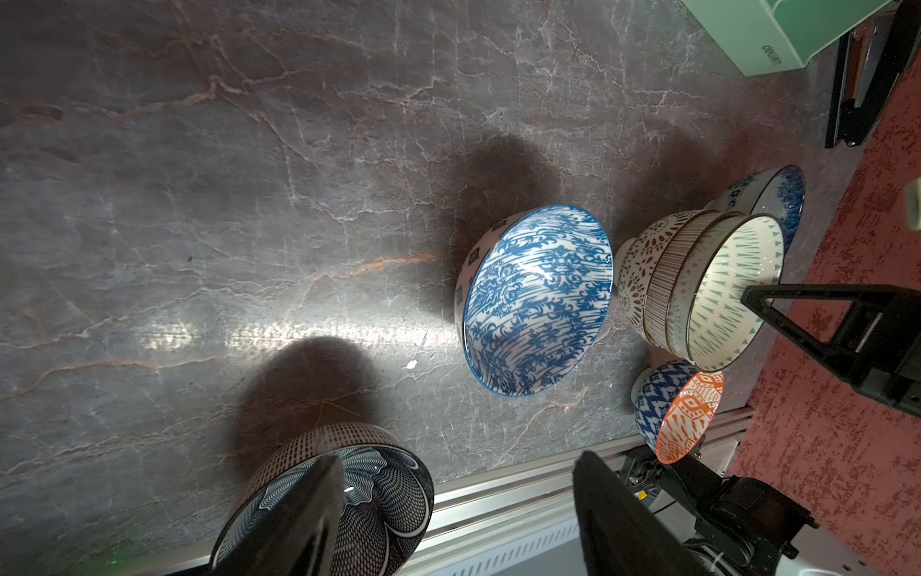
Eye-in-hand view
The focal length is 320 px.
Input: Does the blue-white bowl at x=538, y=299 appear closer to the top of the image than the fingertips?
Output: yes
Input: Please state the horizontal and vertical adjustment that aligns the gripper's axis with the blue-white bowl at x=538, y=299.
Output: right by 6.4 centimetres, down by 3.4 centimetres
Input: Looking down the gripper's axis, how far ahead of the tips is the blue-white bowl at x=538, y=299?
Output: around 15.7 centimetres
